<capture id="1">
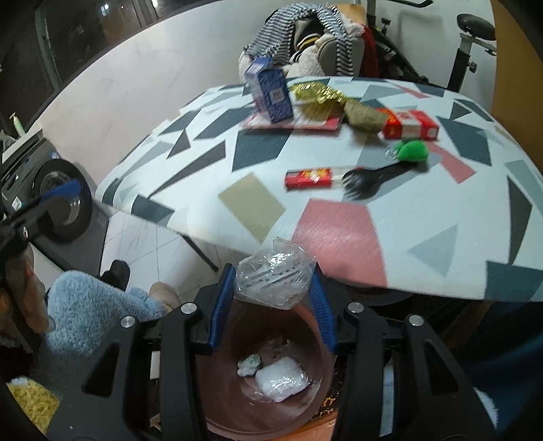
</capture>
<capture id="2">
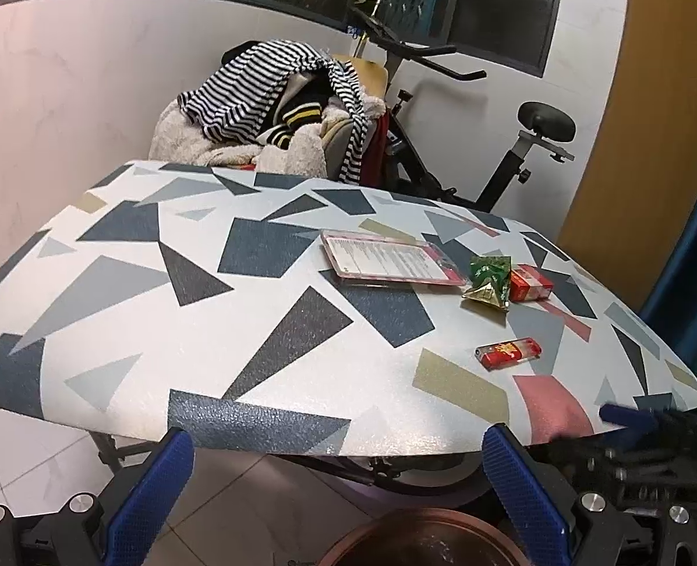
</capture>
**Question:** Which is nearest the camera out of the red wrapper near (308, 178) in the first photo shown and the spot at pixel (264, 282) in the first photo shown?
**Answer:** The spot at pixel (264, 282) in the first photo shown.

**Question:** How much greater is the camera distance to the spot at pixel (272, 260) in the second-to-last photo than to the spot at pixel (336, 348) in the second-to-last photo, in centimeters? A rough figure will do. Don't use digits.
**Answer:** Six centimetres.

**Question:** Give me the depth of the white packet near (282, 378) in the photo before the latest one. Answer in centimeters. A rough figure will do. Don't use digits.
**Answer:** Thirty-six centimetres.

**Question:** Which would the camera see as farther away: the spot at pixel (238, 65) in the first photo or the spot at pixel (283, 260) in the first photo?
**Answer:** The spot at pixel (238, 65) in the first photo.

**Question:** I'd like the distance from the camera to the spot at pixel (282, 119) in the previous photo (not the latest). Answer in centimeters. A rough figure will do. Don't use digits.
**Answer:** Thirty centimetres.

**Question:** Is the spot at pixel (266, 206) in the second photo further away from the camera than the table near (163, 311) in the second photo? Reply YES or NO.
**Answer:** YES.

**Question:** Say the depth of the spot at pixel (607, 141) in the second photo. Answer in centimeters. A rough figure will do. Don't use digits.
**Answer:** Sixty-three centimetres.

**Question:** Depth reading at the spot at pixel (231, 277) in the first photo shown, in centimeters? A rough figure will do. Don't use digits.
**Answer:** Eleven centimetres.

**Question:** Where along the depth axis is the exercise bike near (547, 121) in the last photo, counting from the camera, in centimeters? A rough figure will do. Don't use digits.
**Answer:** Ninety-two centimetres.

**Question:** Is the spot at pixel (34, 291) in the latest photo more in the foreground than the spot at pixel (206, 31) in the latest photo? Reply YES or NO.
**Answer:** YES.

